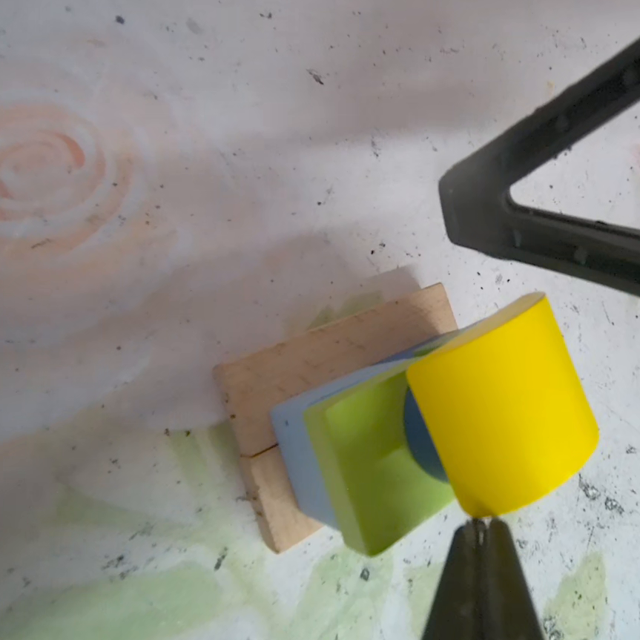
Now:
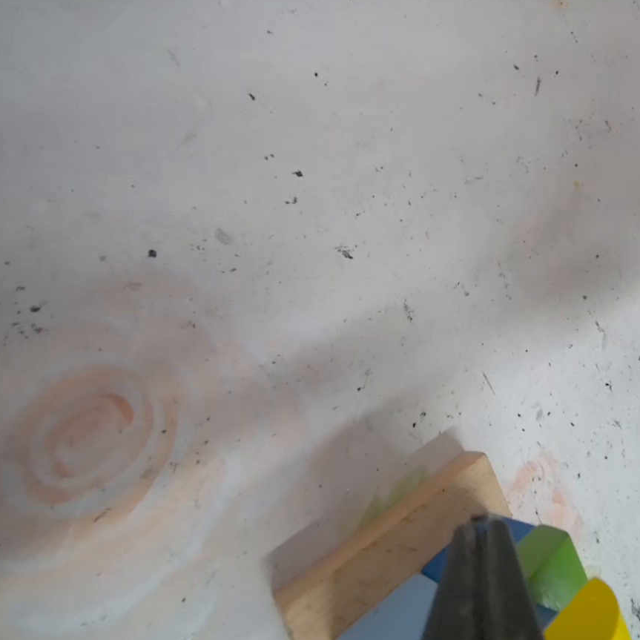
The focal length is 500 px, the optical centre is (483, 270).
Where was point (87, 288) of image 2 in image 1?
[49, 32]
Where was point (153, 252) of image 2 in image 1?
[120, 19]
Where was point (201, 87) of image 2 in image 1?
out of view
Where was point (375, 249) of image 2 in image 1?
[346, 82]
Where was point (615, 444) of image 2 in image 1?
[573, 327]
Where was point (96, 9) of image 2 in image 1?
out of view
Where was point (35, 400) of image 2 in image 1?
out of view
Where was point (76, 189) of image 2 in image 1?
out of view
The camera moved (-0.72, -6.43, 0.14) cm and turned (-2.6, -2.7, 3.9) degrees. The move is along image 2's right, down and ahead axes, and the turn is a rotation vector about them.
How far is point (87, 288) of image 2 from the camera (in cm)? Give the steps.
In image 1: (49, 32)
Lens distortion: small, but non-square pixels can throw off triangulation
Depth ≈ 13.9 cm
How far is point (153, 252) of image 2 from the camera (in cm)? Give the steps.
In image 1: (120, 19)
Lens distortion: small, but non-square pixels can throw off triangulation
Depth ≈ 14.8 cm
